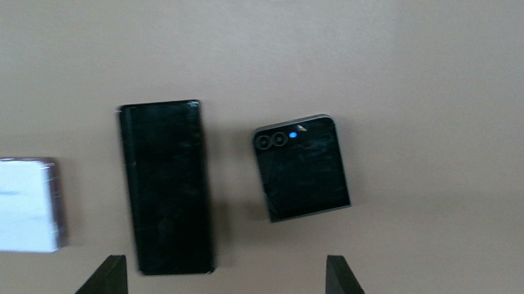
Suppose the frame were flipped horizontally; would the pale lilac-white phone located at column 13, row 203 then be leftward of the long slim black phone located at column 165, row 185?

no

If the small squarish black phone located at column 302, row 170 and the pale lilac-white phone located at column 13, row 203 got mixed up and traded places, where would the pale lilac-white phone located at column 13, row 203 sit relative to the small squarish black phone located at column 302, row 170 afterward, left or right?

right

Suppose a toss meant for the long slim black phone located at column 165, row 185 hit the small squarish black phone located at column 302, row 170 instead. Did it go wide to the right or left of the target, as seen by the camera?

right

